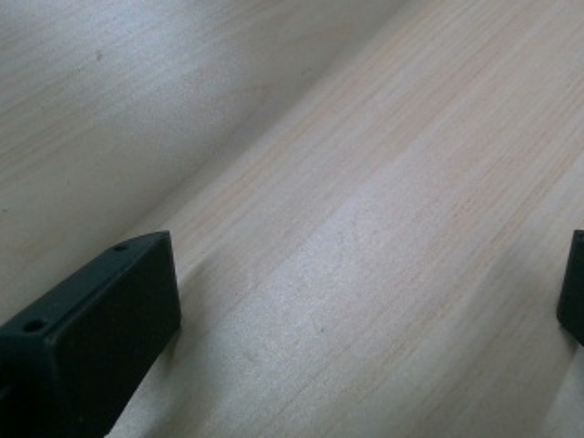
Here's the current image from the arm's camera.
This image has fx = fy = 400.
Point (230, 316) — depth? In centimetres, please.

About 11.6 centimetres from the camera.

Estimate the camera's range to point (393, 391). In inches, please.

It's about 4.1 inches away.

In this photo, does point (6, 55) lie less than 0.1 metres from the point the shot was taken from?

no

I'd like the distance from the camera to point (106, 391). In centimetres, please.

The depth is 6.6 centimetres.

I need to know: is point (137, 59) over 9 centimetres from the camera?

yes

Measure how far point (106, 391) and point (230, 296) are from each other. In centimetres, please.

5.4 centimetres

